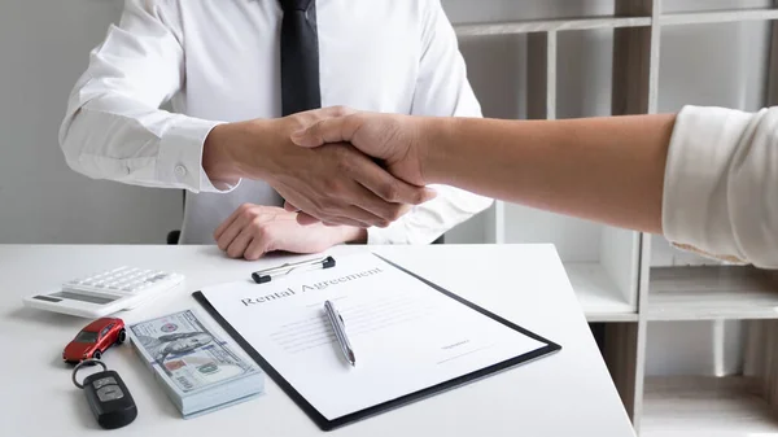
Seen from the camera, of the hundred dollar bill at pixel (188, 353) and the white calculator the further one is the white calculator.
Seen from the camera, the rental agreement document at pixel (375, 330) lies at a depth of 41in.
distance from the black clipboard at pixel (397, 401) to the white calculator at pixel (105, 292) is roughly 15in
